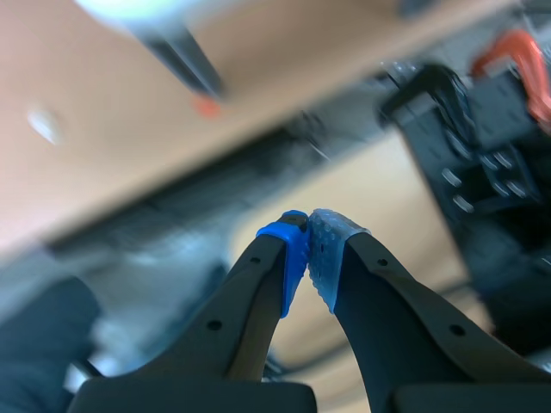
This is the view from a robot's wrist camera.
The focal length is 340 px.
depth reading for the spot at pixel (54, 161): 15 inches
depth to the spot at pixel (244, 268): 4 inches
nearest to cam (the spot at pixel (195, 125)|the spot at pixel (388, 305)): the spot at pixel (388, 305)
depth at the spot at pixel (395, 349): 3 inches
